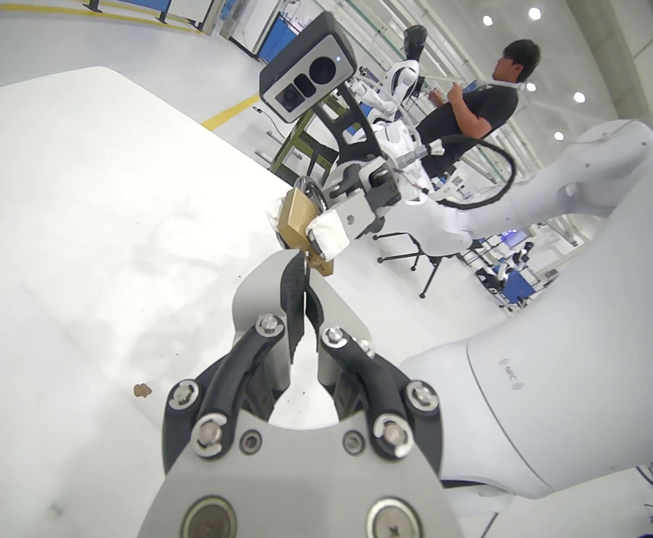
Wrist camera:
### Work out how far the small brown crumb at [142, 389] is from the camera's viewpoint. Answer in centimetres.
20.4 centimetres

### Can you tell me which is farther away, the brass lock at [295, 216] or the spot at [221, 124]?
The spot at [221, 124]

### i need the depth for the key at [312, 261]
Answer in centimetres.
13.6 centimetres

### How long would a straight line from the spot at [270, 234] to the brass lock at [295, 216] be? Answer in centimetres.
35.0 centimetres

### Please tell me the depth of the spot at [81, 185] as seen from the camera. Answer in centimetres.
28.1 centimetres

